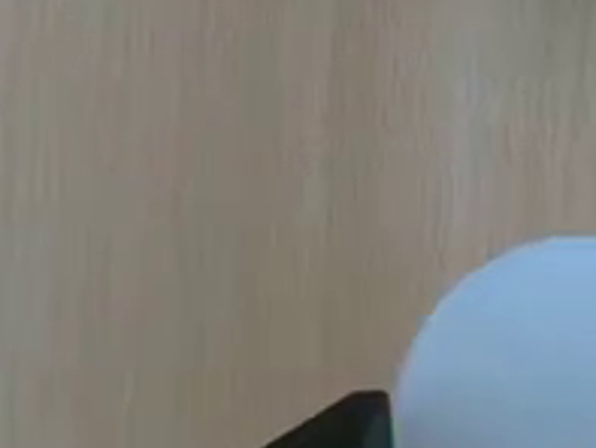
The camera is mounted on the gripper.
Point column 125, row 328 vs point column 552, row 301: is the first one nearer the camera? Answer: no
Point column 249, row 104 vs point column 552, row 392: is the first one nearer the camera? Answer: no
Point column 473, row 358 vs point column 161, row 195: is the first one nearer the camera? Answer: yes
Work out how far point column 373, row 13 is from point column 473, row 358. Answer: 13.9 cm or so.
